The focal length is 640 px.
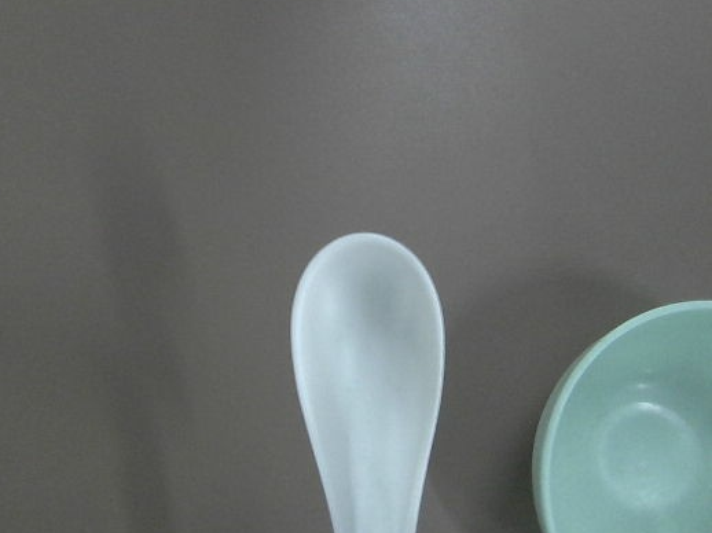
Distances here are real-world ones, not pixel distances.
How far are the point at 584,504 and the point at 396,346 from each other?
0.16 metres

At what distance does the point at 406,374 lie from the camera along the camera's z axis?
0.16 metres

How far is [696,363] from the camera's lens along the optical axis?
0.27 meters

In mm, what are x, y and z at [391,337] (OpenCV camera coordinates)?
(9, 18, 167)

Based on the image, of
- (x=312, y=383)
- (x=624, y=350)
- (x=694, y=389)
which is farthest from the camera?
(x=694, y=389)

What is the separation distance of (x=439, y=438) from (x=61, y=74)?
24.4 centimetres

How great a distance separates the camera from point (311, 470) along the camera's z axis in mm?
278

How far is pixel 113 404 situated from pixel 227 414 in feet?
0.16

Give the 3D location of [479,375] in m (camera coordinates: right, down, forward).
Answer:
(0.055, 0.049, 0.290)

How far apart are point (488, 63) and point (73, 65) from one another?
0.20m

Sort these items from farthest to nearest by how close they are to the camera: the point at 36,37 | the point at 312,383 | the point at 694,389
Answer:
the point at 36,37 > the point at 694,389 > the point at 312,383

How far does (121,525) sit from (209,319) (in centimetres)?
9.4

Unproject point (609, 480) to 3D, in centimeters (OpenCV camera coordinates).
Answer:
(10.9, 9.2, 28.0)

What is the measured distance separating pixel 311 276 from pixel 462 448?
14.8 cm

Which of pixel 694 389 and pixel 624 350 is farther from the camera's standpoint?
pixel 694 389

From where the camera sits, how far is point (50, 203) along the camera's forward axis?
288 millimetres

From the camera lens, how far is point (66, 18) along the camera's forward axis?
0.30 m

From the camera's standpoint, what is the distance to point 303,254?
29.3 cm

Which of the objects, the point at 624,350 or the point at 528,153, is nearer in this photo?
the point at 624,350

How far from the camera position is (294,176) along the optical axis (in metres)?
0.30

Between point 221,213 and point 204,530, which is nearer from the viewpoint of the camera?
point 204,530

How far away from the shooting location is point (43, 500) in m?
0.27

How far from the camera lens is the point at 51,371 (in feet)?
0.91
